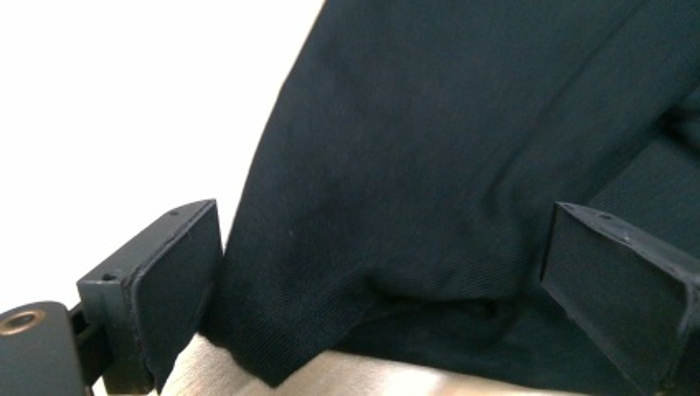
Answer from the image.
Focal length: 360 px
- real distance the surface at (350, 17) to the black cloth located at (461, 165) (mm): 84
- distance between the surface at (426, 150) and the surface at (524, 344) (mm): 90
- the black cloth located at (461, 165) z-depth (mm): 163
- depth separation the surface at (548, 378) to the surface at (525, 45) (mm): 32
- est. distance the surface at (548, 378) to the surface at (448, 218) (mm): 76
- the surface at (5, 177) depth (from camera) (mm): 133
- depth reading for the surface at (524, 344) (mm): 146
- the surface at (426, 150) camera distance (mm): 161
